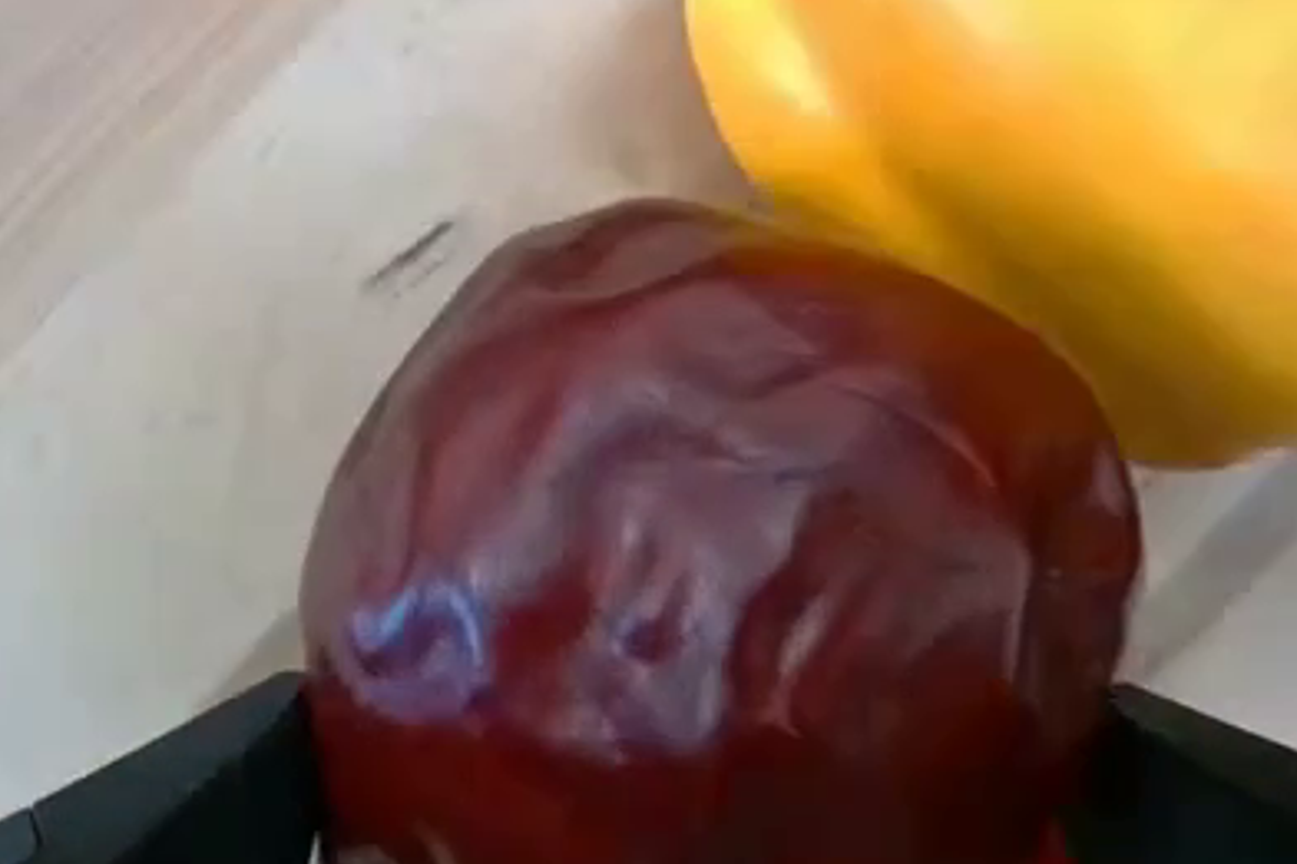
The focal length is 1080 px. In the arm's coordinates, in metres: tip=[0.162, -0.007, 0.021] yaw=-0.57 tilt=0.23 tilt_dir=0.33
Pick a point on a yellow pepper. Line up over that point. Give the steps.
Yellow pepper: at (1182, 157)
Where the gripper would land: (712, 734)
Error right in the picture: about 0.033 m
Error up in the picture: about 0.054 m
Picture right, in the arm's axes = (cos(yaw), sin(yaw)) = (cos(-0.57), sin(-0.57)) = (0.842, -0.540)
Picture up, in the arm's axes = (-sin(yaw), cos(yaw)) = (0.540, 0.842)
Move = error right * picture right + error up * picture up = 0.033 * (0.842, -0.540) + 0.054 * (0.540, 0.842) = (0.057, 0.028) m
New position = tip + move = (0.162, -0.007) + (0.057, 0.028) = (0.219, 0.021) m
Distance to move = sqrt(0.057^2 + 0.028^2) = 0.064 m
Already lined up (within 0.02 m)? 0.064 >= 0.02, so no
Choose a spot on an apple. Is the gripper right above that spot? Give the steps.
Apple: at (713, 633)
Where the gripper would land: (712, 734)
Error right in the picture: about -0.007 m
Error up in the picture: about 0.018 m
Picture right, in the arm's axes = (cos(yaw), sin(yaw)) = (cos(-0.57), sin(-0.57)) = (0.842, -0.540)
Picture up, in the arm's axes = (-sin(yaw), cos(yaw)) = (0.540, 0.842)
Move = error right * picture right + error up * picture up = -0.007 * (0.842, -0.540) + 0.018 * (0.540, 0.842) = (0.004, 0.019) m
New position = tip + move = (0.162, -0.007) + (0.004, 0.019) = (0.166, 0.012) m
Distance to move = sqrt(0.004^2 + 0.019^2) = 0.019 m
Lined up (within 0.02 m)? 0.019 < 0.02, so yes
